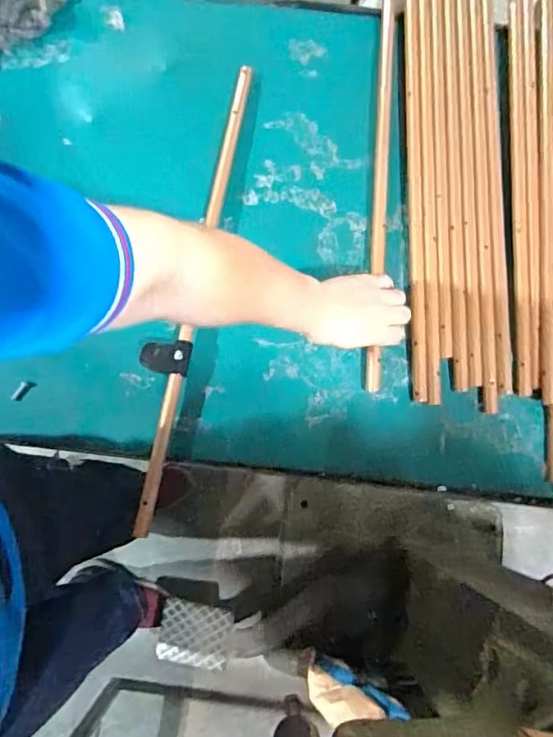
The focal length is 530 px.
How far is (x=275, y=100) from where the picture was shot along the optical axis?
71.1 centimetres

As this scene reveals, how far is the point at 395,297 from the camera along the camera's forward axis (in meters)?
0.612

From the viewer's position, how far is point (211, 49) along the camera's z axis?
2.338 ft

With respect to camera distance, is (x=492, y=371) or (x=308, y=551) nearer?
(x=492, y=371)

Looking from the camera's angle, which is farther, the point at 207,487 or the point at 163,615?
the point at 207,487

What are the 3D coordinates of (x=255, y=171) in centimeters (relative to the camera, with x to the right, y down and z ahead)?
(-2.7, -25.6, 69.3)

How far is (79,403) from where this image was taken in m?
0.635

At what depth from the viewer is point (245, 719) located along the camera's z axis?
1300 millimetres

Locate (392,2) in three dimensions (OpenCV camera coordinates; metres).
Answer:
(0.158, -0.498, 0.726)

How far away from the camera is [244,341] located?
645 mm

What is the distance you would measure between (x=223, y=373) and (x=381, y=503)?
0.784 m

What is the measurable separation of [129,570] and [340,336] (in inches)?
40.43

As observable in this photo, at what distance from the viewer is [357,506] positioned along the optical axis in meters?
1.298

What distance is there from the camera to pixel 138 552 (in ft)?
4.484

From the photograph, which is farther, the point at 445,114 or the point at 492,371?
the point at 445,114

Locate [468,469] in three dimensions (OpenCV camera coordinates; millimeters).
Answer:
(227, 119, 630)

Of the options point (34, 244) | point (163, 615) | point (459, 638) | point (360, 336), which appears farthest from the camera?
point (163, 615)

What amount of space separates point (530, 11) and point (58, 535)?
3.692 feet

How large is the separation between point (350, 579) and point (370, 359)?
0.746 meters

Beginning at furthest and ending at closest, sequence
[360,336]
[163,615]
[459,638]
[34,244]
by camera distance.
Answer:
[163,615]
[459,638]
[360,336]
[34,244]

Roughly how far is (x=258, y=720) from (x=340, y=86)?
136.6 centimetres

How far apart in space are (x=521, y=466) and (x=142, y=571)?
1.035m

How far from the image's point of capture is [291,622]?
1.186 meters
